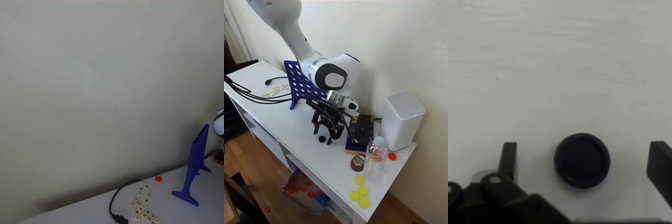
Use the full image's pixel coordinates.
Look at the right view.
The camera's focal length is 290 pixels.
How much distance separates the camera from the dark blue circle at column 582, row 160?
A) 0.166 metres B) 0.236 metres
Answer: A) 0.166 metres
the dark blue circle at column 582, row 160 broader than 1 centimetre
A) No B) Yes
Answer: B) Yes
